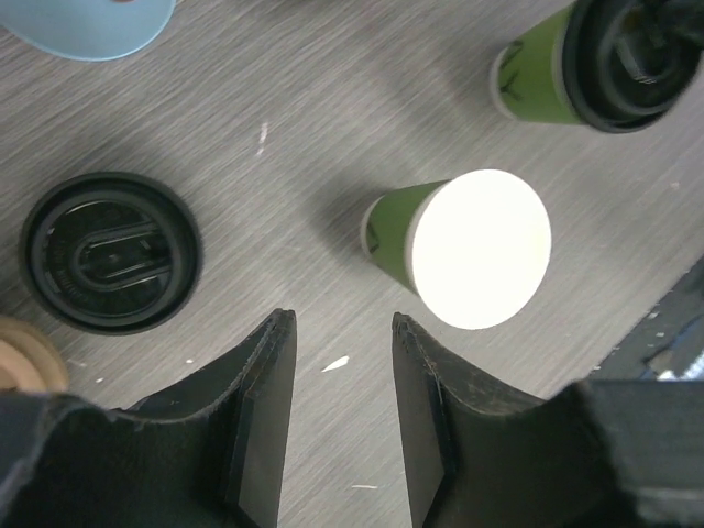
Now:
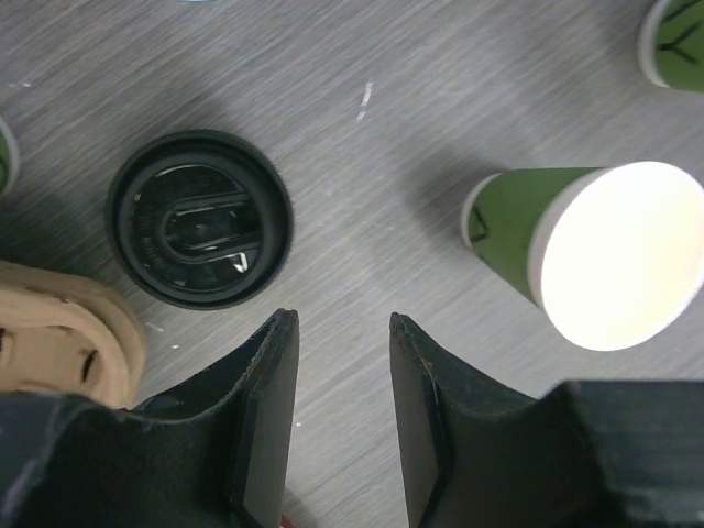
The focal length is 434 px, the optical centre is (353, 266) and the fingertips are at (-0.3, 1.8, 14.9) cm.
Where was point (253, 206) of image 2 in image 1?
[161, 234]
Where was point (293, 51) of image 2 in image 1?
[192, 99]
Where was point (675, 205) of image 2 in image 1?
[515, 203]
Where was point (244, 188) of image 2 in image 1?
[152, 219]
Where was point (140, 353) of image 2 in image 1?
[61, 381]
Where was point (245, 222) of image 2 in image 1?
[155, 249]
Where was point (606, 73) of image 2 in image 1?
[467, 105]
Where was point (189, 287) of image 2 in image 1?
[106, 313]
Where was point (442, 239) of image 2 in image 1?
[347, 254]
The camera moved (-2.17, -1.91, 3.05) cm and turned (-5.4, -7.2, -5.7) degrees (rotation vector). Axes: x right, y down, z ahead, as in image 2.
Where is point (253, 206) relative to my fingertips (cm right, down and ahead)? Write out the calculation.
In image 1: (161, 234)
Lens distortion: small
Corrected for the turn = (161, 234) rotated by (5.4, 7.2, 5.7) degrees = (227, 179)
Shift in y = 179 - 206 = -27 px
Pixels from centre = 179 - 266 = -87 px
Depth = (focal length * move down - pixels from centre * move ahead) / shift = (434 * (-1.91) - (-87) * 3.05) / (-27) = (-828.94 - (-265.35)) / (-27) = -563.59 / (-27) = 20.9 cm
Right of the camera = (x - centre x) * depth / focal length = (253 - 353) * 20.9 / 434 = -4.8 cm
Down from the camera = (y - centre y) * depth / focal length = (206 - 266) * 20.9 / 434 = -2.9 cm
From the fingertips = (right, down, depth) - fingertips = (-4.8, -2.9, 20.9) - (-0.3, 1.8, 14.9) = (-4.5, -4.7, 6.0) cm
Between the fingers? no
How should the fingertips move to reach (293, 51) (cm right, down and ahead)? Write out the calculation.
In image 1: (192, 99)
Lens distortion: small
Corrected for the turn = (192, 99) rotated by (5.4, 7.2, 5.7) degrees = (265, 44)
Shift in x = 265 - 293 = -28 px
Pixels from centre = 265 - 353 = -88 px
Depth = (focal length * move right - pixels from centre * move ahead) / shift = (434 * (-2.17) - (-88) * 3.05) / (-28) = (-941.78 - (-268.4)) / (-28) = -673.38 / (-28) = 24.0 cm
Right of the camera: about -3.4 cm
Down from the camera: about -12.0 cm
From the fingertips = (right, down, depth) - fingertips = (-3.4, -12.0, 24.0) - (-0.3, 1.8, 14.9) = (-3.1, -13.8, 9.1) cm
Between the fingers? no
